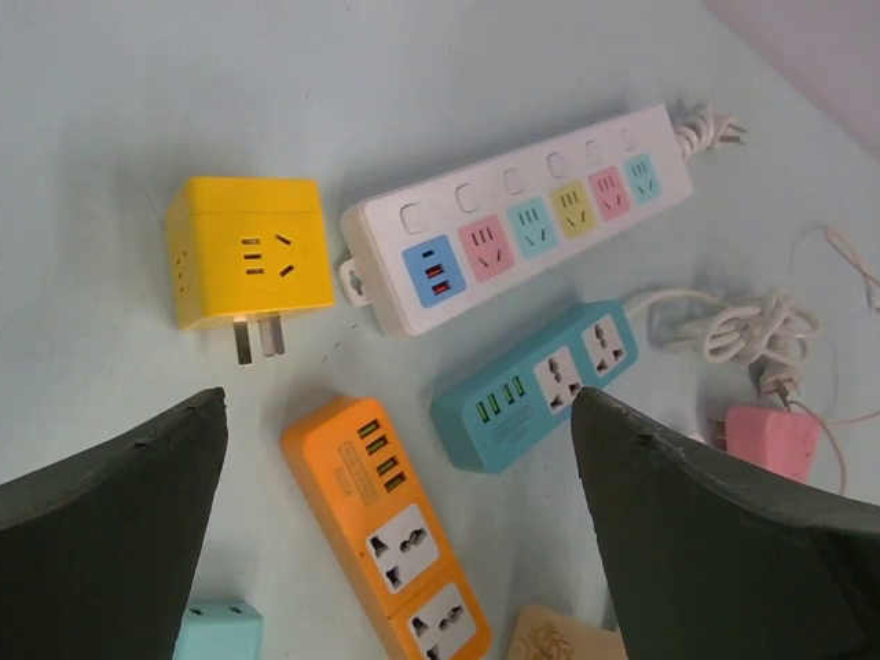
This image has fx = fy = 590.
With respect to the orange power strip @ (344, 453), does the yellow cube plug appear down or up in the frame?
up
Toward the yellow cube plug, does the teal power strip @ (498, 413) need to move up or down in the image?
up
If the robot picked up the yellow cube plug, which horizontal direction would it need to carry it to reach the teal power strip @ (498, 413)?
right
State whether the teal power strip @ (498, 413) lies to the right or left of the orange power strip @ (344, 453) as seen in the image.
right
